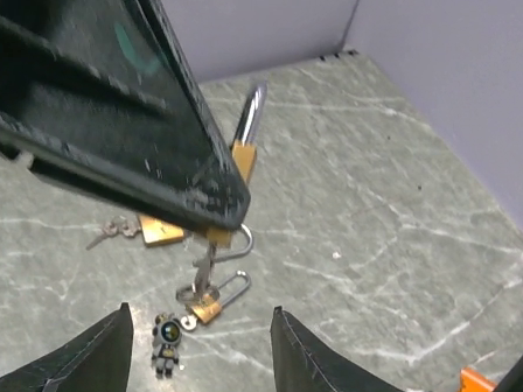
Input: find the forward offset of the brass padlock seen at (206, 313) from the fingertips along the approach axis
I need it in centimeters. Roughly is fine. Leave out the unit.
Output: 19
